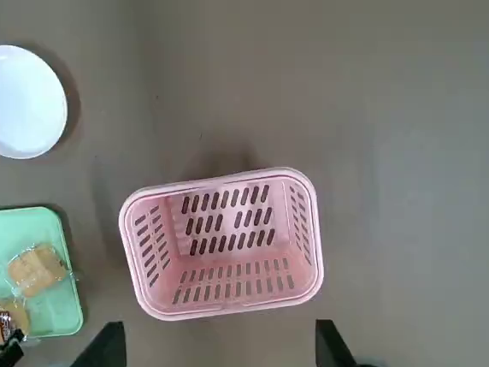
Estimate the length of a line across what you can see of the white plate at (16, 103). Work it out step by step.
True size: about 18.5 cm
Edges: (17, 47), (17, 158)
Apparent size = 158 - 47 = 111 px
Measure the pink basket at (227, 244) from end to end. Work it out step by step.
True size: about 27.4 cm
Edges: (128, 260), (319, 230)
Apparent size = sqrt((319 - 128)^2 + (260 - 230)^2) = 193 px
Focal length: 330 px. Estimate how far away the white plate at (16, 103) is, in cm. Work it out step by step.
Distance from the camera = focal length * true size / apparent size = 330 * 18.5 / 111 = 55.0 cm
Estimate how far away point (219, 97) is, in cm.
56.4
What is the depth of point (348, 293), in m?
0.637
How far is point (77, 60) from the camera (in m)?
0.557
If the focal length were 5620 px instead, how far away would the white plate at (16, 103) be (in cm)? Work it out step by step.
Distance from the camera = focal length * true size / apparent size = 5620 * 18.5 / 111 = 936.7 cm
